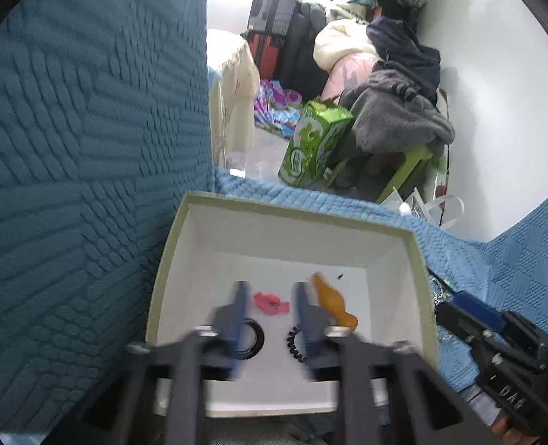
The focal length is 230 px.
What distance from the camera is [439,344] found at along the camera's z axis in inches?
10.30

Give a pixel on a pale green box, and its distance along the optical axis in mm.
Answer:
(172, 251), 170 mm

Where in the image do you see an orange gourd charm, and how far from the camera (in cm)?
(332, 301), 25.1 cm

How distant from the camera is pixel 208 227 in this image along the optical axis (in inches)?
8.97

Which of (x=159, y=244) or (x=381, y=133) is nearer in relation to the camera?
(x=159, y=244)

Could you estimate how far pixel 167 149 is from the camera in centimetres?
17.7

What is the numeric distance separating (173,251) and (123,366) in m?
0.124

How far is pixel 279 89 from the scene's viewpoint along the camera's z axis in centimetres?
125.9

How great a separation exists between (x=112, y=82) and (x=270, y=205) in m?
0.162

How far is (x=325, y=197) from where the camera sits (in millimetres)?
376

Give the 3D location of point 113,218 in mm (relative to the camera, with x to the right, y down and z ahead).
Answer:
(-102, -3, 118)

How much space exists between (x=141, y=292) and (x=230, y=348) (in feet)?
0.413

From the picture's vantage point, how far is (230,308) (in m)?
0.092

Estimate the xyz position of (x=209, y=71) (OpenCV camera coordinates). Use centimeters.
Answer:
(-7.6, -18.2, 21.9)

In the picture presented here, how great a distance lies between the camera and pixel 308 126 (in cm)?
72.3

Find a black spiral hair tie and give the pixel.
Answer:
(292, 345)

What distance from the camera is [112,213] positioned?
116mm

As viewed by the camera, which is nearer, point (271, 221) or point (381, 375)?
point (381, 375)

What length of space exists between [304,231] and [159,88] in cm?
18.9
